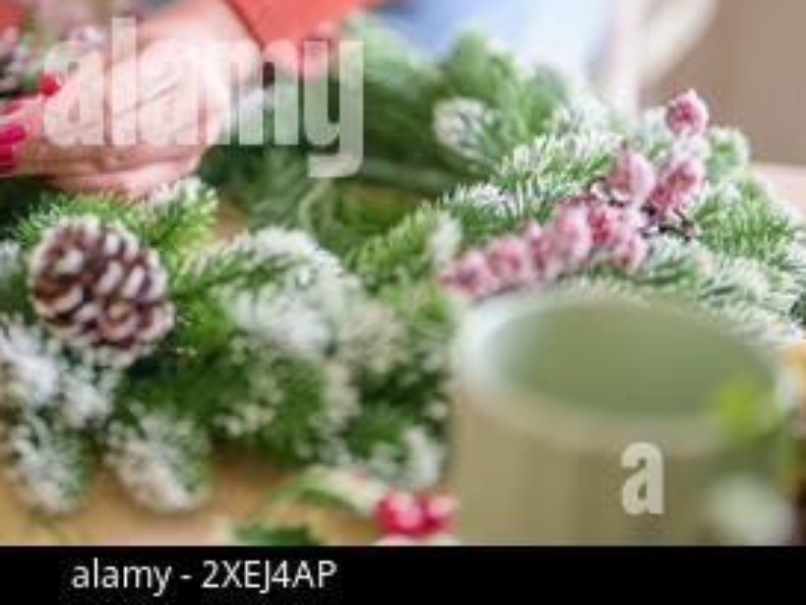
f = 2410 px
Find the distance between the green mug and the camera. In cm, please. Return JSON. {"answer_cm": 66.3}
How far from the camera would you say the pine cone at (98, 287) is? In cm, please. Return JSON. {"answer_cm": 77.8}
The spot at pixel (689, 376) — depth? In cm, please. Return JSON. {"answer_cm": 69.6}
Find the difference in distance from the camera, the spot at pixel (81, 137) versus the spot at pixel (710, 340). In cm, please. Return JSON. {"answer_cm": 19.5}
Next: the berry sprig at (597, 216) or the spot at pixel (609, 435), which is closer to the camera? Return JSON. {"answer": "spot at pixel (609, 435)"}
